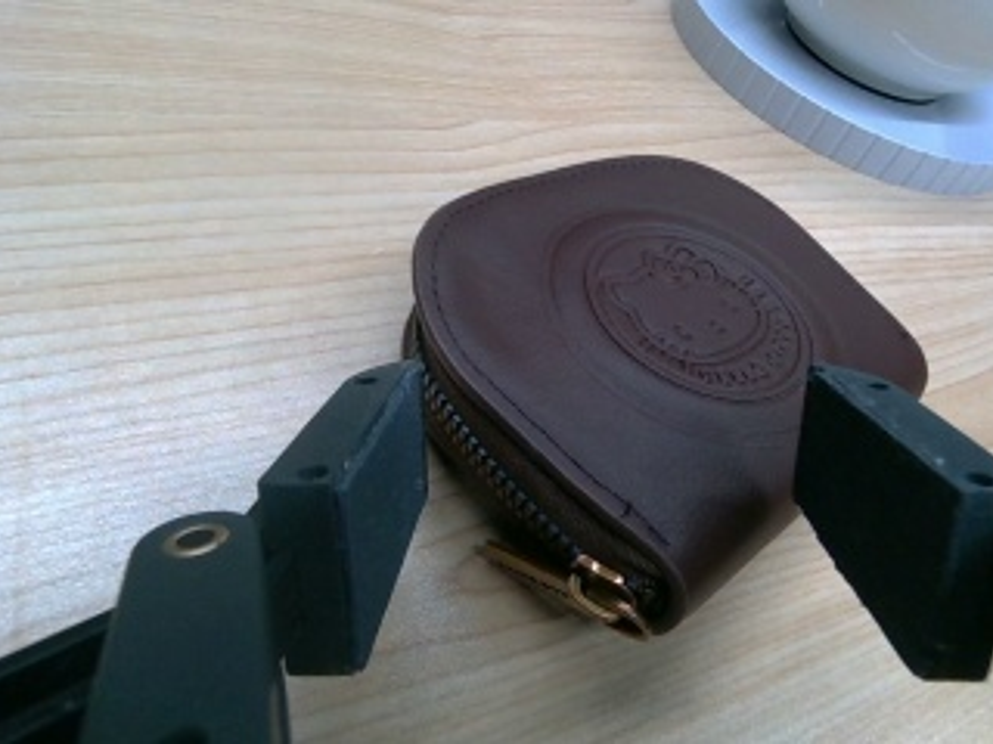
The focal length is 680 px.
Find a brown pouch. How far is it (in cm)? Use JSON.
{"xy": [653, 385], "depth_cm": 12.0}
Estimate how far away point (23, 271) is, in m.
0.13
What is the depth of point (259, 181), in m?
0.16
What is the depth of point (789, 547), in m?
0.15
